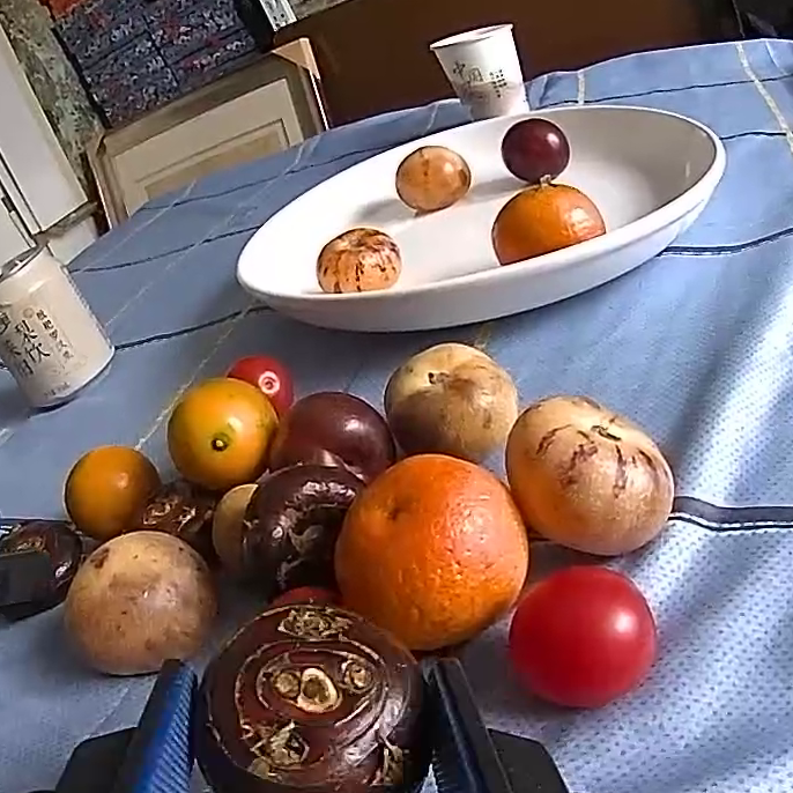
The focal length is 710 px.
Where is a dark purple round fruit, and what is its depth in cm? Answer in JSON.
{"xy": [538, 152], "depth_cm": 35.1}
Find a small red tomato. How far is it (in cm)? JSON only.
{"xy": [583, 631], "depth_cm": 13.6}
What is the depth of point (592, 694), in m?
0.14
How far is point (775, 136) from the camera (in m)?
0.33
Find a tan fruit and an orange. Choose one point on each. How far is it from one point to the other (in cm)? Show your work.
Tan fruit: pixel (454, 402), depth ≈ 20.8 cm
Orange: pixel (223, 428), depth ≈ 22.2 cm
Offset in the image plane ≈ 7.0 cm
Depth offset = 22.2 − 20.8 = 1.4 cm
Distance = √(offset in the image plane² + depth offset²) = √(7.0² + 1.4²) = 7.1 cm
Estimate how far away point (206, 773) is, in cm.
11.0
